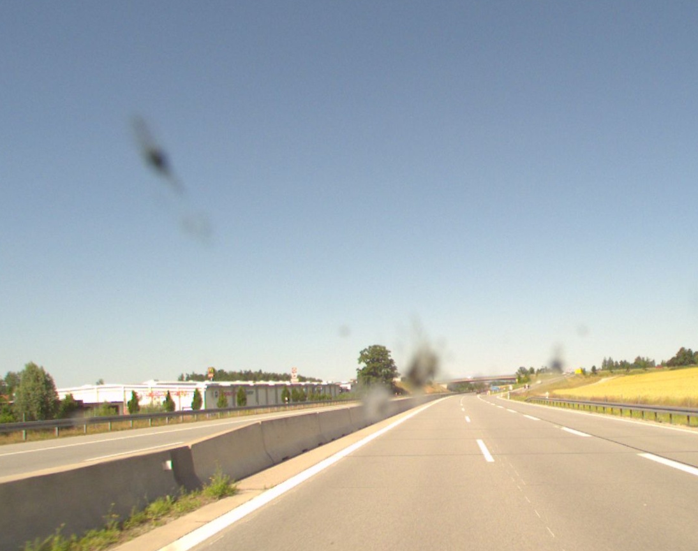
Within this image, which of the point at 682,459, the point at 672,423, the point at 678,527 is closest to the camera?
the point at 678,527

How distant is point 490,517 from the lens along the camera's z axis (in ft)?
22.5

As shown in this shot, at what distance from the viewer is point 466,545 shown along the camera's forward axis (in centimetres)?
561

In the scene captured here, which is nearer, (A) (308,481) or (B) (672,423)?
(A) (308,481)

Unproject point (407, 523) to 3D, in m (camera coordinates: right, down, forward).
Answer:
(0.67, 2.80, 6.74)

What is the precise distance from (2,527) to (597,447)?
1323 cm

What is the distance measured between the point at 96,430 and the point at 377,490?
2660 cm

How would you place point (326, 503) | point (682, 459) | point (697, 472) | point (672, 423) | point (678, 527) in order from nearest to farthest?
point (678, 527)
point (326, 503)
point (697, 472)
point (682, 459)
point (672, 423)

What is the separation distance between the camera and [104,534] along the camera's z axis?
6.82 metres

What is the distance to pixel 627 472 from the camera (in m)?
10.2

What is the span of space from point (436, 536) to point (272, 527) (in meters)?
1.93

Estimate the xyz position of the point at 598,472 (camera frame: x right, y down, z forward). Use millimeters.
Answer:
(4532, 3472, 10283)

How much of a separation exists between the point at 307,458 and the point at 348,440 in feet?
16.1

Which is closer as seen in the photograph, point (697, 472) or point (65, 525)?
point (65, 525)

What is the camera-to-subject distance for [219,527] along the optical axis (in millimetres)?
7049

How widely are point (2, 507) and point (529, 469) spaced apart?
8.41 m

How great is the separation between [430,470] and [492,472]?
119cm

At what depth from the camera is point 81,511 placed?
7029mm

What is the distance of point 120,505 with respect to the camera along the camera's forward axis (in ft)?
25.2

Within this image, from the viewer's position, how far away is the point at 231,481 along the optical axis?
9.75 m

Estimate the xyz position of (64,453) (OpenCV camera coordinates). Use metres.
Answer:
(-8.54, 5.49, 20.09)

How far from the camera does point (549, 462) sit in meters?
12.1

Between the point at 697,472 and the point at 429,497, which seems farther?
the point at 697,472
